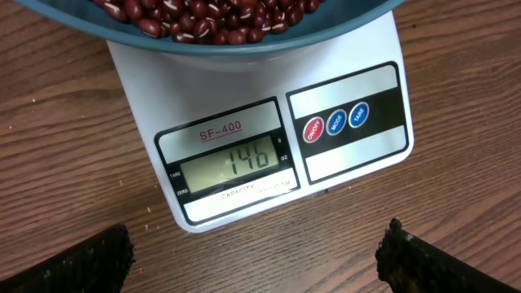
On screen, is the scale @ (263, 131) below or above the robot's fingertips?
above
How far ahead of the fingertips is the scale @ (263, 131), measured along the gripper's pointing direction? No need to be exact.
about 6 cm
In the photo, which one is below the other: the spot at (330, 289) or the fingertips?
the spot at (330, 289)
